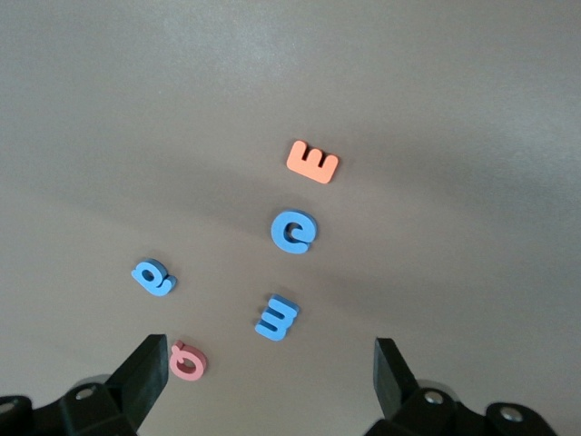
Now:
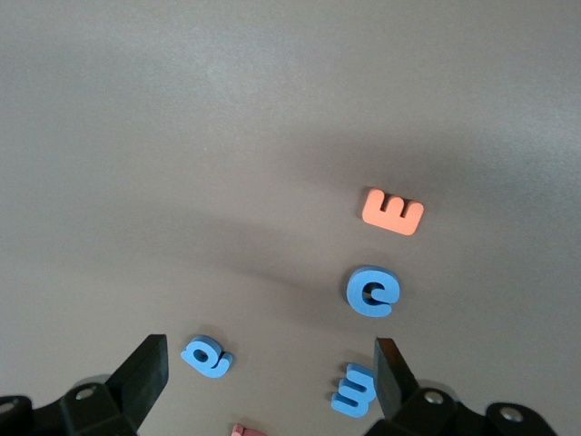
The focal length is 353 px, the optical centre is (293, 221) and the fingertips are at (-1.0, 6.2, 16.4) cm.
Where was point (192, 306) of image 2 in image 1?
[143, 232]
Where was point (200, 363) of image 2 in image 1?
[147, 282]
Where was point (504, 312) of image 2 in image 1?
[404, 259]
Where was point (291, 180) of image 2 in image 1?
[231, 127]
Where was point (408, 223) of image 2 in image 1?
[325, 173]
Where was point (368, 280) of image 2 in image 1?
[289, 220]
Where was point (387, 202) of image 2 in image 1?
[308, 152]
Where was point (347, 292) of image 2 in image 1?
[271, 229]
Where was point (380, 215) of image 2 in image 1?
[302, 164]
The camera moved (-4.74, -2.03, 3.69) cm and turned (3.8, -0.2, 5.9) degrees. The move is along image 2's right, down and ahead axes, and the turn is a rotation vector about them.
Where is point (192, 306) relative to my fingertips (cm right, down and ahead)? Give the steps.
Same point in image 1: (143, 232)
Lens distortion: small
Without the rotation = (143, 232) rotated by (-3.8, 0.2, -5.9) degrees = (147, 271)
Disparity in x = 147 - 192 = -45 px
Pixels from centre = 147 - 293 = -146 px
Depth = (focal length * move right - pixels from centre * move ahead) / disparity = (353 * (-4.74) - (-146) * 3.69) / (-45) = (-1673.22 - (-538.74)) / (-45) = -1134.48 / (-45) = 25.2 cm
Right of the camera = (x - centre x) * depth / focal length = (192 - 293) * 25.2 / 353 = -7.2 cm
Down from the camera = (y - centre y) * depth / focal length = (306 - 221) * 25.2 / 353 = 6.1 cm
Offset = (right, down, depth) - fingertips = (-7.2, 6.1, 25.2) - (-1.0, 6.2, 16.4) = (-6.2, -0.1, 8.8) cm
Is that point where the fingertips would close? no
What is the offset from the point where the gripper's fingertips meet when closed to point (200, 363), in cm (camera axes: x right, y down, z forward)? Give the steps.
Same point in image 1: (147, 282)
Lens distortion: small
Without the rotation = (147, 282) rotated by (-3.8, 0.2, -5.9) degrees = (155, 321)
Disparity in x = 155 - 200 = -45 px
Pixels from centre = 155 - 293 = -138 px
Depth = (focal length * move right - pixels from centre * move ahead) / disparity = (353 * (-4.74) - (-138) * 3.69) / (-45) = (-1673.22 - (-509.22)) / (-45) = -1164 / (-45) = 25.9 cm
Right of the camera = (x - centre x) * depth / focal length = (200 - 293) * 25.9 / 353 = -6.8 cm
Down from the camera = (y - centre y) * depth / focal length = (363 - 221) * 25.9 / 353 = 10.4 cm
Offset = (right, down, depth) - fingertips = (-6.8, 10.4, 25.9) - (-1.0, 6.2, 16.4) = (-5.8, 4.2, 9.5) cm
Is that point where the fingertips would close? no
